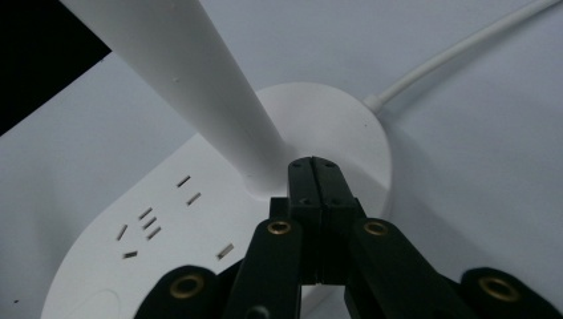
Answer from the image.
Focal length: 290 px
<question>In this picture, how far from the camera is the point at (325, 118)? Tell me briefly.</question>
<answer>Approximately 13 cm.</answer>
<question>What's the depth to the stem at (193, 87)? Tell me briefly.</question>
<answer>Roughly 7 cm.</answer>
<question>Give the depth of the point at (142, 290) relative to the camera. Tell me briefly.</question>
<answer>Roughly 12 cm.</answer>
<question>Depth reading at the point at (141, 67)? Tell me briefly.</question>
<answer>7 cm, roughly.</answer>
<question>What's the z-distance of the point at (102, 31) from the camera? Tell me briefly.</question>
<answer>The camera is 6 cm from the point at (102, 31).</answer>
